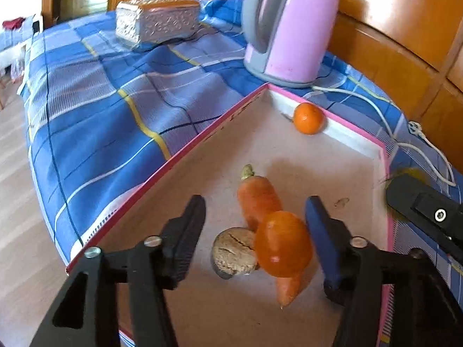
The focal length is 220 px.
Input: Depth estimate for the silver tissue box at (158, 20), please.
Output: It's about 34.5 cm away.
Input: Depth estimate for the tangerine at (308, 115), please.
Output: It's about 25.5 cm away.
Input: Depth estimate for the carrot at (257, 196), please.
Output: It's about 15.0 cm away.
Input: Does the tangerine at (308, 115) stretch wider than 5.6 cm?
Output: nope
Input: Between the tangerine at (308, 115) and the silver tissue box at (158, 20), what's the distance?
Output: About 34.1 cm apart.
